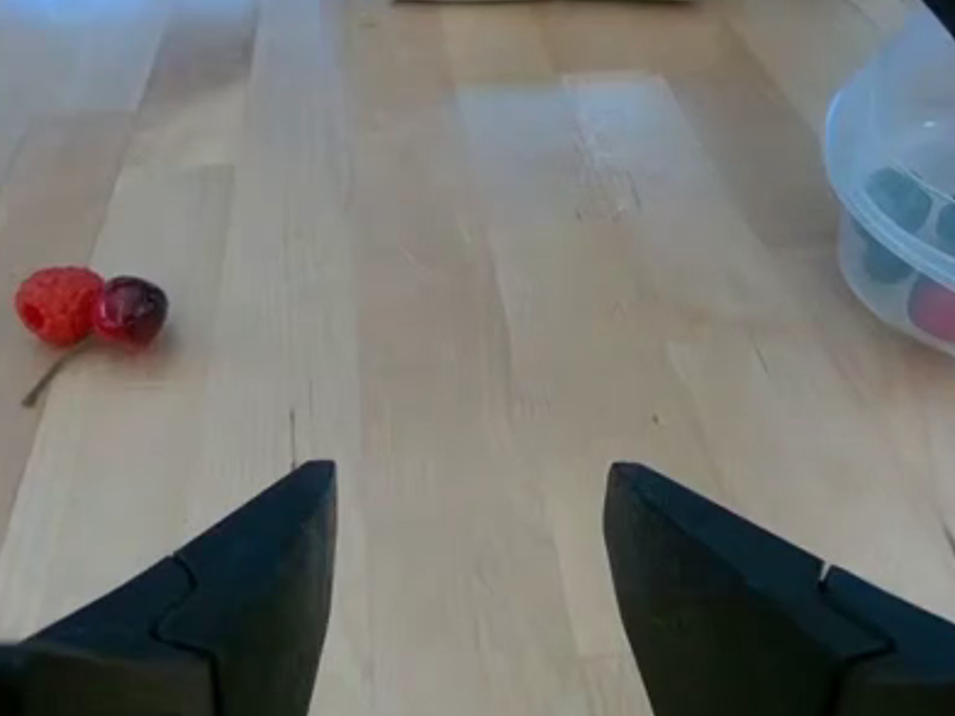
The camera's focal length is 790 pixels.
(1) Teleop check — nudging the hand 6 centimeters forward, would it still be short of the red raspberry at column 59, row 291? True or false?
Solution: true
(2) With a tolerance of 4.5 centimeters, is the gripper pointed at the red cherry at column 135, row 303? True or false?
Solution: false
(3) How far must the end effector move forward until its tips are level with the red cherry at column 135, row 303?
Solution: approx. 13.1 centimeters
(4) Compute the lateral displacement of the red raspberry at column 59, row 291 from the center of the fingertips.
Solution: left: 11.5 centimeters
